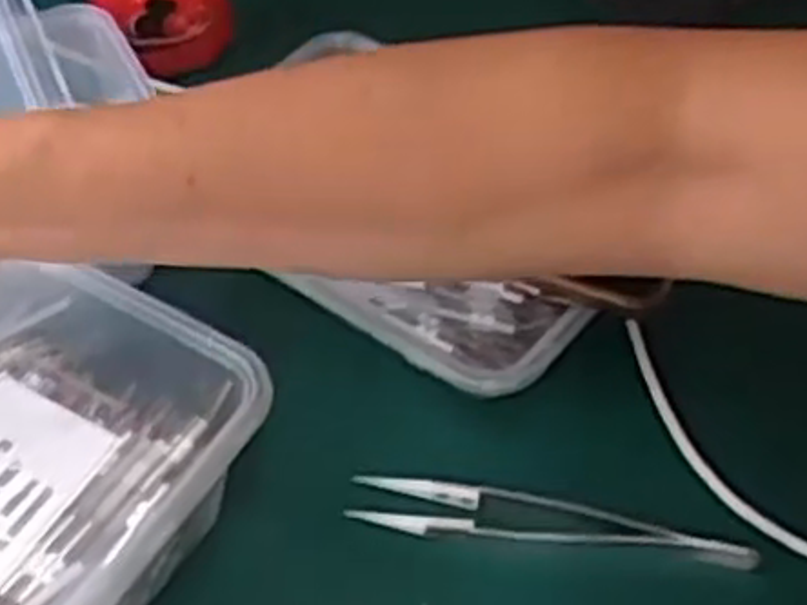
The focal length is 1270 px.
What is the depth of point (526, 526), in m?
0.399
